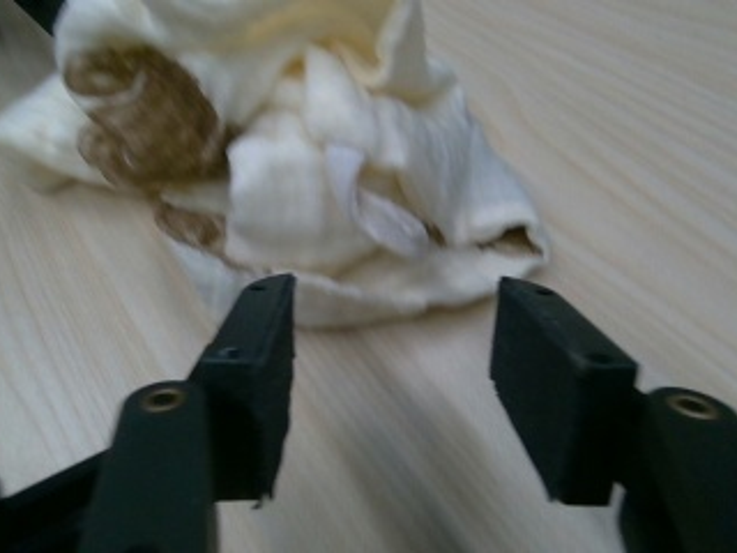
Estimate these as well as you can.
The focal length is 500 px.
Tell me the distance between the spot at 408,441 and the cloth seen at 318,173.
2.7 inches.
Compute the depth of the cloth seen at 318,173 in camera coordinates.
4.6 inches.
How far does the spot at 192,397 lie from the point of view of this shot?
2.5 inches.
